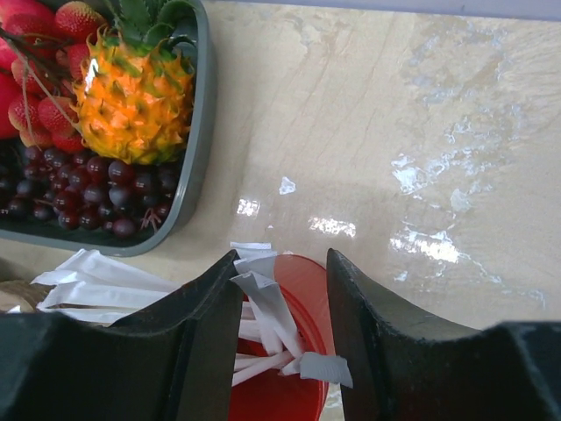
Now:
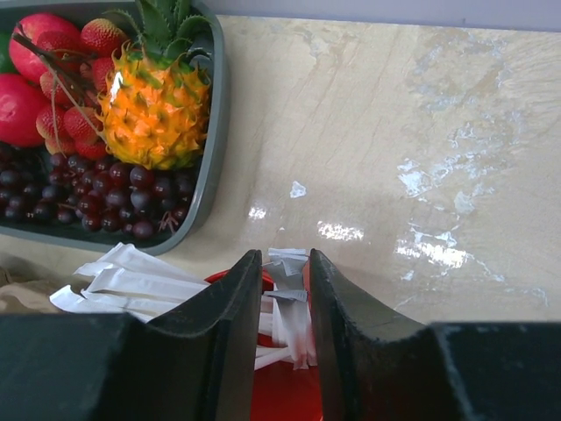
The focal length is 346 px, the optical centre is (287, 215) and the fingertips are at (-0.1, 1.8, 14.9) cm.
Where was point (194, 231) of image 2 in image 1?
[178, 229]
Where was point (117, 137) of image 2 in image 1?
[93, 129]
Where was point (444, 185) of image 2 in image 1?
[440, 182]
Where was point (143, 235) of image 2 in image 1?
[124, 233]
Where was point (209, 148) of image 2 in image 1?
[192, 142]
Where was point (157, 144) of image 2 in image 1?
[136, 137]
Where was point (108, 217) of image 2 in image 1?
[86, 215]
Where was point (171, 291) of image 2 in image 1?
[143, 302]
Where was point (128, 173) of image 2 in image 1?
[106, 167]
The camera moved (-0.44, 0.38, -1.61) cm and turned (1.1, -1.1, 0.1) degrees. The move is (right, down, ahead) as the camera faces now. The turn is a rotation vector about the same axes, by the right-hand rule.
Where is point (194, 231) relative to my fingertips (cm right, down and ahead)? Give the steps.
Same point in image 1: (178, 229)
Lens distortion: small
Without the rotation = (178, 229) rotated by (-1.1, 1.1, -0.1) degrees = (185, 236)
Parallax in x = 185 - 194 = -9 px, too small to triangulate
Depth by eye ≈ 36.1 cm
Right of the camera = (x - centre x) * depth / focal length = (194 - 287) * 36.1 / 346 = -9.7 cm
Down from the camera = (y - centre y) * depth / focal length = (231 - 215) * 36.1 / 346 = 1.7 cm
Offset = (right, down, depth) - fingertips = (-9.7, 1.7, 36.1) - (-0.1, 1.8, 14.9) = (-9.6, -0.1, 21.2) cm
Would the fingertips close on that exact spot? no
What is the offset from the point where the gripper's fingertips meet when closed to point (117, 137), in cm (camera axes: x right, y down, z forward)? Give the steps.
Same point in image 1: (93, 129)
Lens distortion: small
Without the rotation = (93, 129) rotated by (-1.1, 1.1, -0.1) degrees = (102, 137)
Parallax in x = 102 - 117 = -15 px
Pixels from centre = 102 - 287 = -185 px
Depth = (focal length * move right - pixels from centre * move ahead) / parallax = (346 * (-0.44) - (-185) * (-1.61)) / (-15) = (-152.24 - 297.85) / (-15) = -450.09 / (-15) = 30.0 cm
Right of the camera ≈ -14.9 cm
Down from the camera ≈ -6.9 cm
Offset = (right, down, depth) - fingertips = (-14.9, -6.9, 30.0) - (-0.1, 1.8, 14.9) = (-14.8, -8.7, 15.1) cm
Would the fingertips close on that exact spot? no
